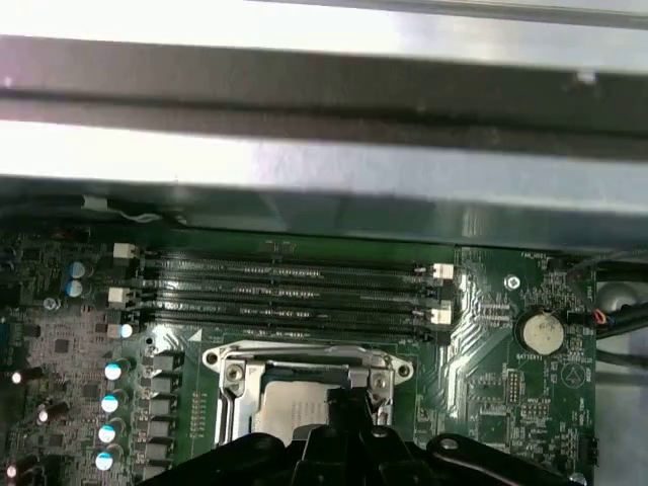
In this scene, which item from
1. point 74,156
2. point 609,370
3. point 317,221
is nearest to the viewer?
point 74,156

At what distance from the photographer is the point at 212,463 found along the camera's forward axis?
97 mm

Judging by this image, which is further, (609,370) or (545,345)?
(609,370)

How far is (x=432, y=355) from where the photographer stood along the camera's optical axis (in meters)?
0.197

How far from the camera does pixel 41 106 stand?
0.052 meters

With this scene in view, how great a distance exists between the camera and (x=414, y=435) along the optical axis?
19.5 centimetres

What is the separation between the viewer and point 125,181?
52 mm

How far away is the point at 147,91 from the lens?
0.168 feet

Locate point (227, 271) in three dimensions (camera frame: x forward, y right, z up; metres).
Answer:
(0.198, -0.047, -0.012)

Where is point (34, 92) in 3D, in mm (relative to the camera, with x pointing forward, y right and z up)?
(51, -37, 20)

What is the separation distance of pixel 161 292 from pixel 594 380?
21.9 centimetres

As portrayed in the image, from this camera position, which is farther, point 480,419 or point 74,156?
point 480,419

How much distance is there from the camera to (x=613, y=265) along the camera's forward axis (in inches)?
8.44

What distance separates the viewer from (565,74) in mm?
51

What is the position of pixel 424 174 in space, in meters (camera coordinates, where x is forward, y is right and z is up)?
(0.051, 0.013, 0.009)

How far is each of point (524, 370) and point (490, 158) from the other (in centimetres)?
18.1

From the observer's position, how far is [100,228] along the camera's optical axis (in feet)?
0.658

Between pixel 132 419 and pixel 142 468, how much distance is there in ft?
0.076

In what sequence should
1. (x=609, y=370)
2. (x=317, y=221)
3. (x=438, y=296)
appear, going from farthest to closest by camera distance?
1. (x=609, y=370)
2. (x=438, y=296)
3. (x=317, y=221)

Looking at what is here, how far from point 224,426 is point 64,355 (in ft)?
0.285

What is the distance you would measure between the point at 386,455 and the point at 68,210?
0.519 feet

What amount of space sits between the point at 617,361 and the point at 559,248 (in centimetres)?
7.6

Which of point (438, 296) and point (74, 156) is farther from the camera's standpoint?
point (438, 296)
